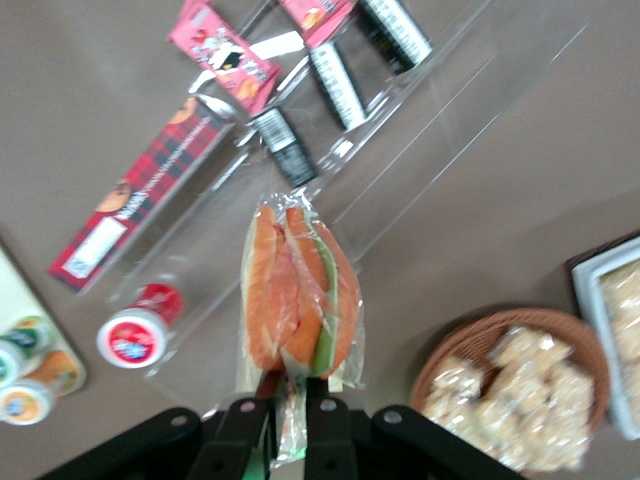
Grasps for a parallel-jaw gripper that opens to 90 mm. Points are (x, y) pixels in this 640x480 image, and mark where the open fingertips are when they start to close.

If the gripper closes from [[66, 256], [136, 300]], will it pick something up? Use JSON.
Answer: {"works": false, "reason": "off_balance"}

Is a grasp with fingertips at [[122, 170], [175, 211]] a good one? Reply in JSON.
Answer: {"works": true}

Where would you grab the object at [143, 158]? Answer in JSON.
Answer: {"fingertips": [[119, 175], [169, 216]]}

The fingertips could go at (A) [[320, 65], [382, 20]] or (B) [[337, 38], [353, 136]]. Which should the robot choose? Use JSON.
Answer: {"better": "B", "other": "finger_hits_object"}

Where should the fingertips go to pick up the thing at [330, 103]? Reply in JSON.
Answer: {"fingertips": [[309, 103], [361, 75]]}

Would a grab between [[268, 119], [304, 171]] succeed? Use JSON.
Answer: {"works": false, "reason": "too_narrow"}

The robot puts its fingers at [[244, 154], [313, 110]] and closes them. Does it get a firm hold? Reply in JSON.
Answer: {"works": true}

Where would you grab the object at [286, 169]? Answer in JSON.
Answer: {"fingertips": [[263, 160], [310, 133]]}

